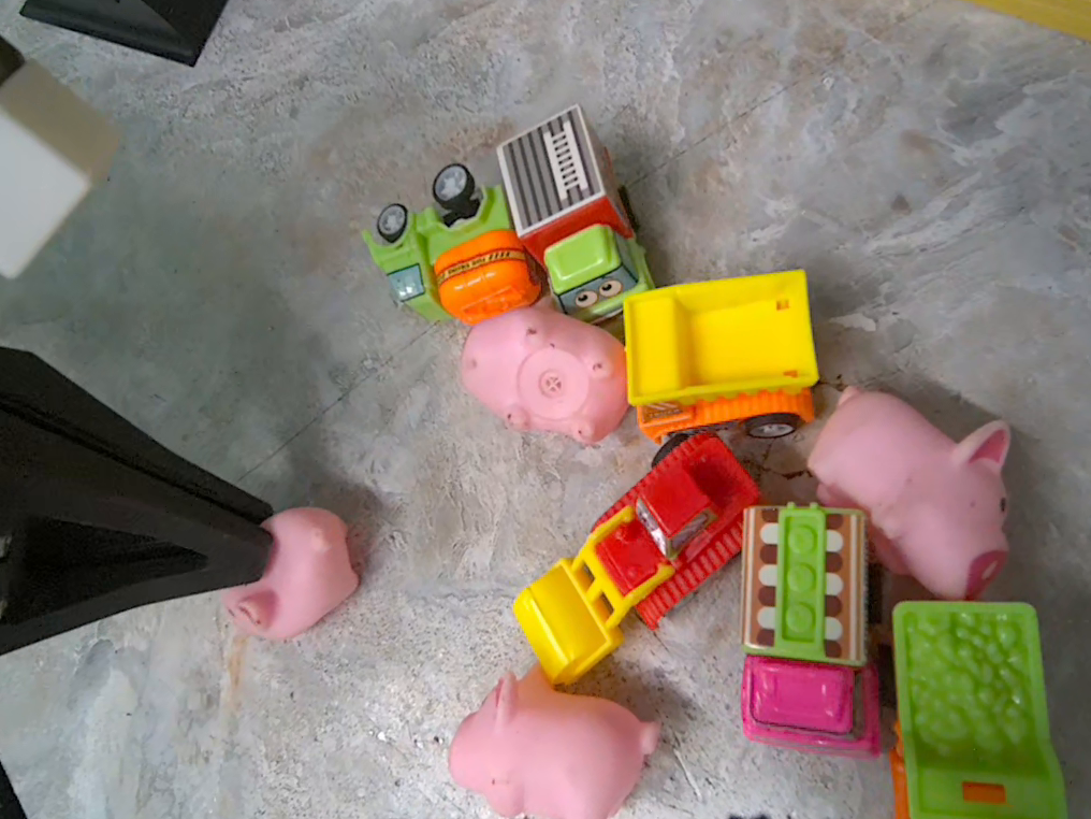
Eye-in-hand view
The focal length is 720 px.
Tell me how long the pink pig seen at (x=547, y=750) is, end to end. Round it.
0.04 metres
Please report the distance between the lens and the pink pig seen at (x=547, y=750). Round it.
0.16 metres
